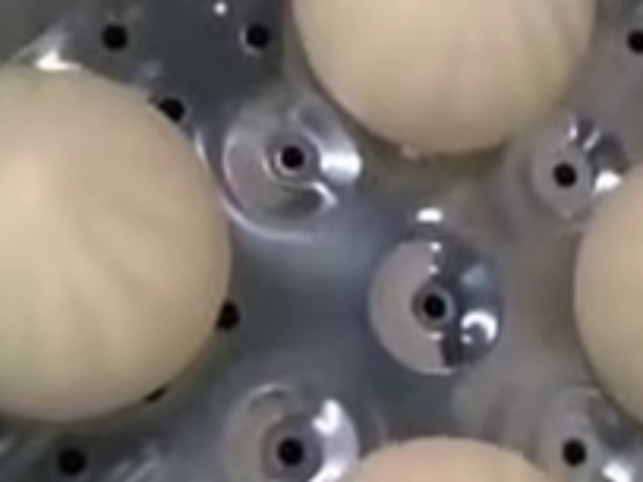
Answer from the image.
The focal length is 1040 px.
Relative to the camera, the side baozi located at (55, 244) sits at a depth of 21.0 centimetres.
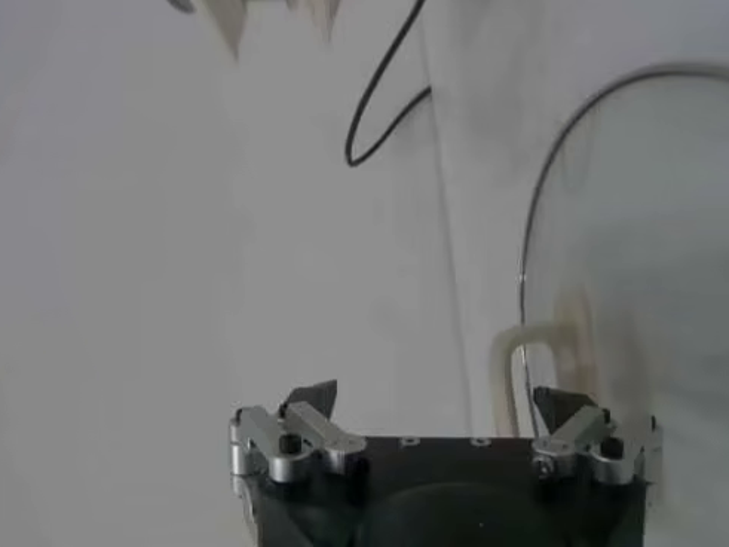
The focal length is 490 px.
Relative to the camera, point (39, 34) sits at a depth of 58.8 centimetres.
